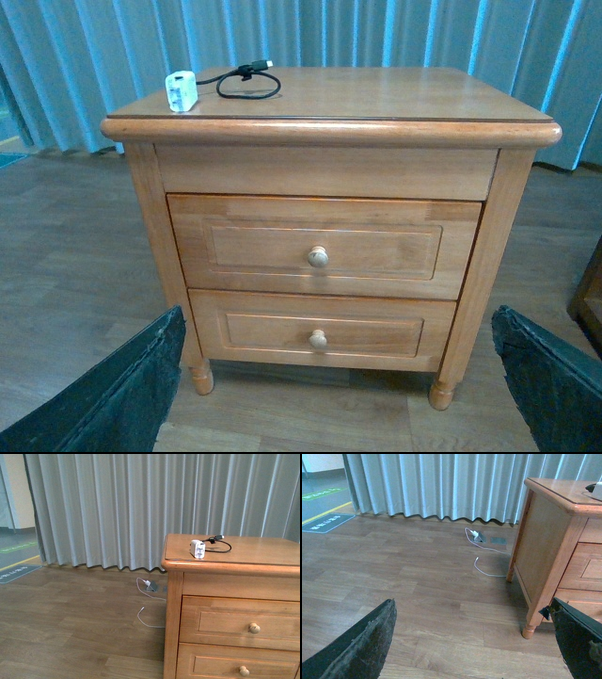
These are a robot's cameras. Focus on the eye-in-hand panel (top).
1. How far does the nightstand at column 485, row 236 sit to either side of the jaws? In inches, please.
It's 8.2 in right.
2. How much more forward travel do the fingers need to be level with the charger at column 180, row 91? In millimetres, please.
Roughly 335 mm.
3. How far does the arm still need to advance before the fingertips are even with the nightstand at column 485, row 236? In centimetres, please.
About 30.4 cm, forward only.
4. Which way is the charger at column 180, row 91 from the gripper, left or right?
left
